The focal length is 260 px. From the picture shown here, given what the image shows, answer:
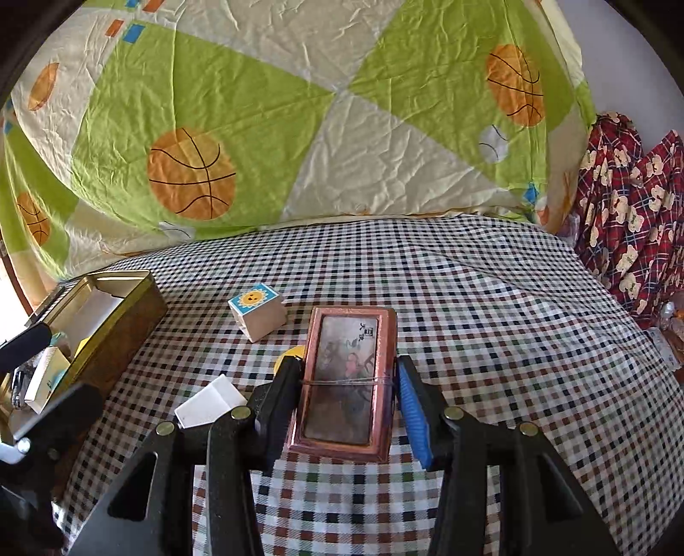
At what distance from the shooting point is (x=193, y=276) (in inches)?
12.62

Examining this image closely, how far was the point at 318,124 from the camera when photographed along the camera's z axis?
1.007 feet

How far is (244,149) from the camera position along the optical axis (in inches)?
12.31

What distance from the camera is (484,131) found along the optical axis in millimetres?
317

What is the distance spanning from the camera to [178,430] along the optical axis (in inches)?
2.50

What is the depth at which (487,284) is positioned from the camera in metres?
0.256

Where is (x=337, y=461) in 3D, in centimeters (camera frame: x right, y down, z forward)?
(-0.5, 9.8, 13.2)

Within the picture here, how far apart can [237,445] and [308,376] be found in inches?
2.10

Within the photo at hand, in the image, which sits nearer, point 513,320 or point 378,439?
point 378,439

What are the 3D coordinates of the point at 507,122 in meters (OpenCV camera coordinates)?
(0.269, -0.285, 0.302)

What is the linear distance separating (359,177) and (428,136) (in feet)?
0.413

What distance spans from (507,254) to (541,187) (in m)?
0.203

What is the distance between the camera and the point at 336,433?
3.85 inches

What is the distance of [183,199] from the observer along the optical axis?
13.22 inches

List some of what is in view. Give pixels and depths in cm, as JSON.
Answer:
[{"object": "checked cloth", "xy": [470, 321], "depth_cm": 21.8}, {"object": "copper-framed box", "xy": [346, 385], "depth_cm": 10.7}]

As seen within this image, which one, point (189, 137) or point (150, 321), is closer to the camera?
point (150, 321)

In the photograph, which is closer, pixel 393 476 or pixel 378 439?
pixel 378 439

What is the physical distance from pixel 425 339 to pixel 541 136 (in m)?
0.431
